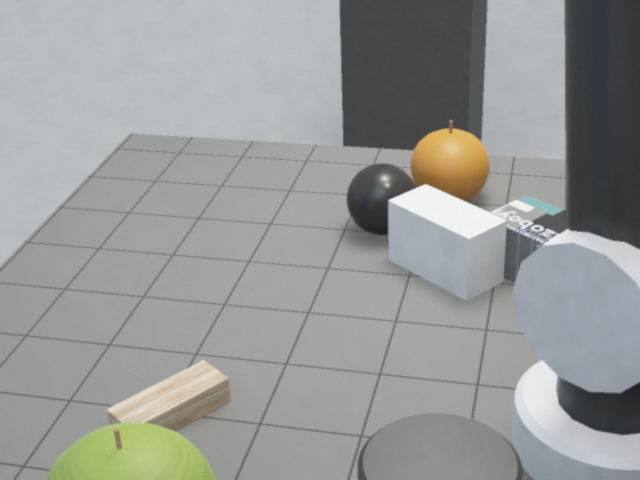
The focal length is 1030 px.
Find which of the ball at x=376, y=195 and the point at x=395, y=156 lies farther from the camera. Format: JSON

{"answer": "point at x=395, y=156"}

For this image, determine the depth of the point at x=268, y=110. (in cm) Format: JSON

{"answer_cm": 286.0}

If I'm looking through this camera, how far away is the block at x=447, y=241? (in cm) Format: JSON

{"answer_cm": 67.8}

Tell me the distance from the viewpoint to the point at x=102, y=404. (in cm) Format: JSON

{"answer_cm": 60.0}

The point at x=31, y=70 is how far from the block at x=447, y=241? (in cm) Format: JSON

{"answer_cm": 278.2}

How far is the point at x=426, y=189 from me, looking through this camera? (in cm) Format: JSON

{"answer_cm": 72.4}

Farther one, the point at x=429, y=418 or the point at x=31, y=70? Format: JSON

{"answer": "point at x=31, y=70"}

